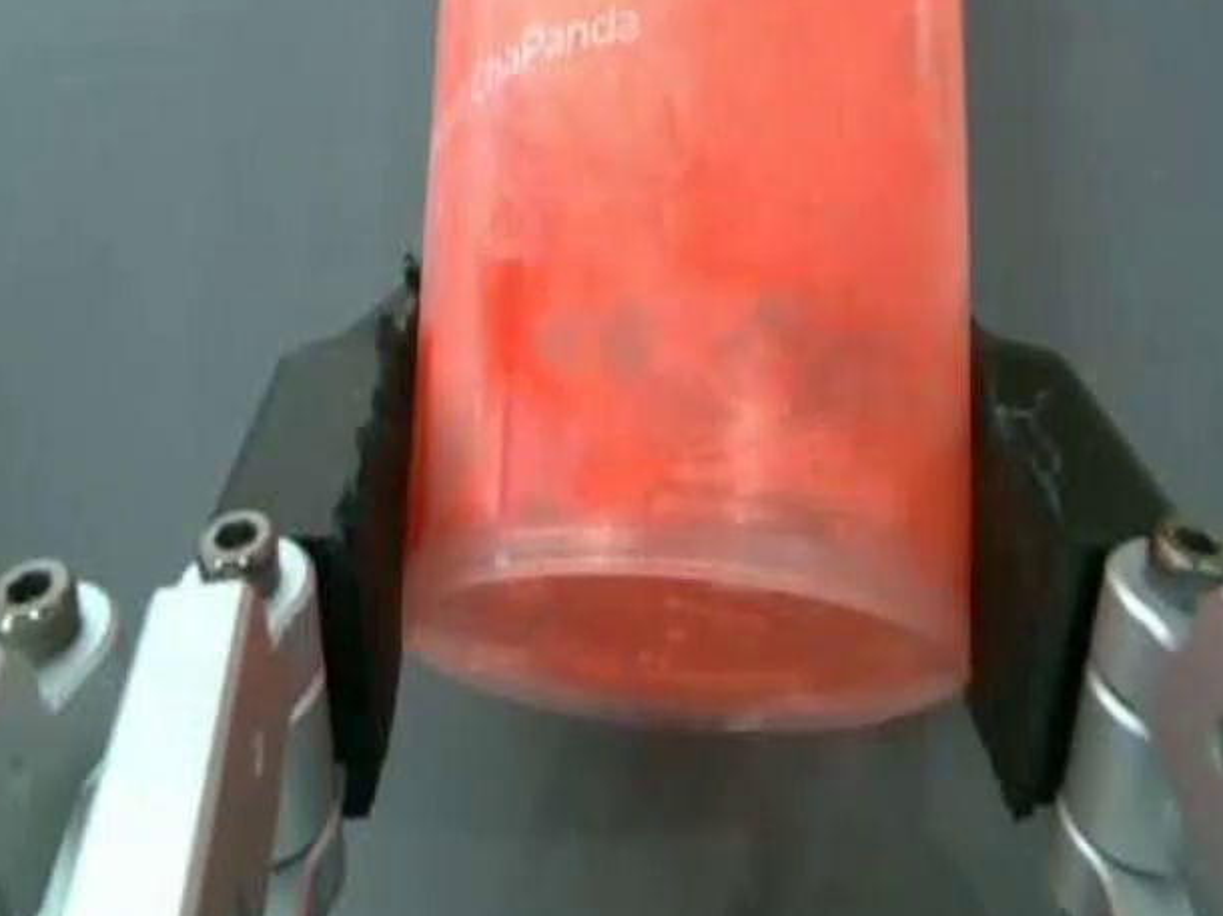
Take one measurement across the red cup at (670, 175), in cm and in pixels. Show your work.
Physical size: about 5.9 cm
Edges: (430, 175), (963, 175)
Size in the image = 963 - 430 = 533 px
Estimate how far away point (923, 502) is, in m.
0.097
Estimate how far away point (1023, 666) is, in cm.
9.4
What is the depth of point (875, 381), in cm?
9.5
